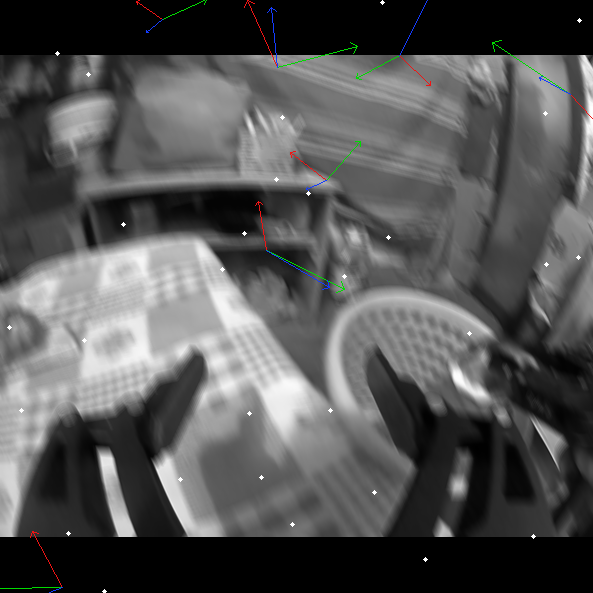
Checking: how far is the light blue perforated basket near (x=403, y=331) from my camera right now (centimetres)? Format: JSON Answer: {"value_cm": 32.6}
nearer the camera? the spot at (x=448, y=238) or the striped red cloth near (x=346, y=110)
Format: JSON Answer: {"value": "striped red cloth near (x=346, y=110)"}
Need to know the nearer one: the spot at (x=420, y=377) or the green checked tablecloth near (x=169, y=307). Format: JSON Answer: {"value": "green checked tablecloth near (x=169, y=307)"}
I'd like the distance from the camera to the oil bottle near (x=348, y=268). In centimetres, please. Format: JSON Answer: {"value_cm": 106.9}
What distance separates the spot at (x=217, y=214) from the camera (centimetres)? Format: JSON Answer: {"value_cm": 75.7}
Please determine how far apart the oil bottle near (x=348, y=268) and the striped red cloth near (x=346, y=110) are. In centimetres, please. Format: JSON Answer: {"value_cm": 69.5}
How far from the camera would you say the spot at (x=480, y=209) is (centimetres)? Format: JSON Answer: {"value_cm": 121.1}
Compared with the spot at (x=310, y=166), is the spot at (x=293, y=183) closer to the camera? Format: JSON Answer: {"value": true}
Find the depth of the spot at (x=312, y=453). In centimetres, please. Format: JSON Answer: {"value_cm": 14.9}
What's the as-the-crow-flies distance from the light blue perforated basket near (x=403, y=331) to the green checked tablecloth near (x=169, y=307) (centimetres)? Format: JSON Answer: {"value_cm": 29.9}
